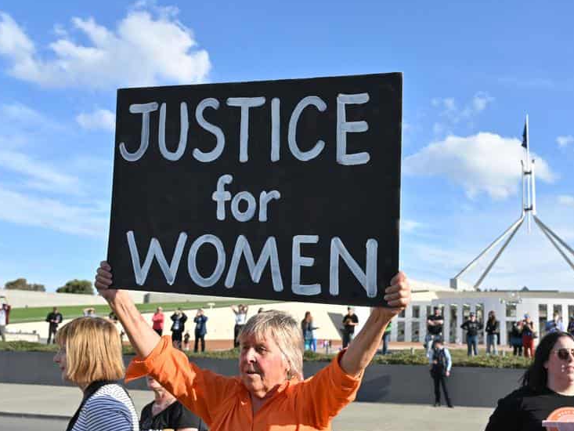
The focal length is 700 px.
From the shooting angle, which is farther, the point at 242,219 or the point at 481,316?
the point at 481,316

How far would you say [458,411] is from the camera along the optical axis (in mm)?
15286

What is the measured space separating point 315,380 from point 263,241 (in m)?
0.65

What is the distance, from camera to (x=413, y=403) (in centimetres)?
1661

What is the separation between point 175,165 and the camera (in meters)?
3.30

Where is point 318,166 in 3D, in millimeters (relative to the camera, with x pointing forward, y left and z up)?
(3034, -137, 213)

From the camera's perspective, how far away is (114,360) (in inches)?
137

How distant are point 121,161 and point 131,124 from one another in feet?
0.59

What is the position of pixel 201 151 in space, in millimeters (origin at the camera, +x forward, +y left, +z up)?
(3281, 390, 295)

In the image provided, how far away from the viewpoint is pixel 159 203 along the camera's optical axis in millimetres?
3294

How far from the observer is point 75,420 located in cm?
330

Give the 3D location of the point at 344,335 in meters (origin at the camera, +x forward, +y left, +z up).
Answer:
(23.43, -1.93, -4.02)

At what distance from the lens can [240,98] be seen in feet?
10.7

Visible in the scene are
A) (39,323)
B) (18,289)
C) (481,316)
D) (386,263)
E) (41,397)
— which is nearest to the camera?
(386,263)

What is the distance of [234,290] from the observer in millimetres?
3047

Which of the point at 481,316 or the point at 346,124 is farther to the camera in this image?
the point at 481,316

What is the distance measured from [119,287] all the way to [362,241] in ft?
3.76

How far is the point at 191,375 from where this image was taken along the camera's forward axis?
3.12m

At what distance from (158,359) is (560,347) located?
216cm

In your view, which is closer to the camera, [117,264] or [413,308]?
[117,264]

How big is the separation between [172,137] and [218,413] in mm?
1272

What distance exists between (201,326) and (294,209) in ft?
76.0

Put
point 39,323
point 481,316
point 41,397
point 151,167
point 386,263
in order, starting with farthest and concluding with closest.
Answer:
point 39,323 > point 481,316 > point 41,397 > point 151,167 > point 386,263
